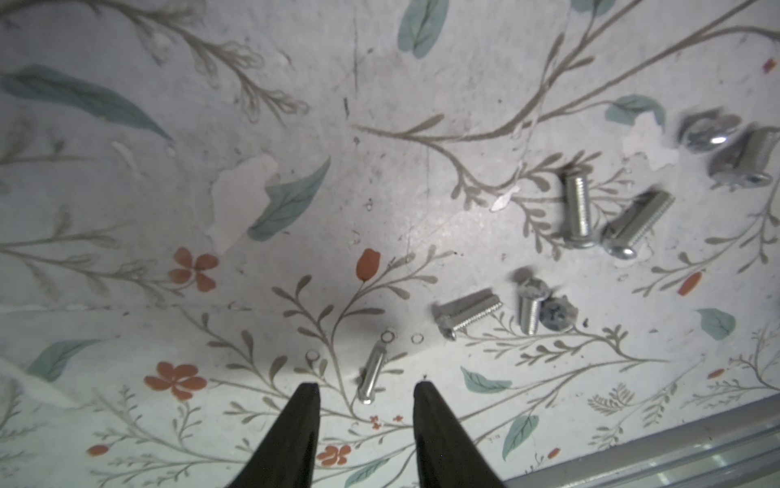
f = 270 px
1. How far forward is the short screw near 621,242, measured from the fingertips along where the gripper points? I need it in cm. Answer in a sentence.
Moving straight along its axis, the tool tip reaches the level of the short screw near 621,242 after 2.1 centimeters.
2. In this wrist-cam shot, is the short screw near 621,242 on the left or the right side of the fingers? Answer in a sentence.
Relative to the end effector, the short screw near 621,242 falls on the right.
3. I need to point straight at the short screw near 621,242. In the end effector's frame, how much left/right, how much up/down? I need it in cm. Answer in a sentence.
To center the short screw near 621,242 on the tool axis, the gripper moves 8.5 centimeters to the right and 4.6 centimeters up.
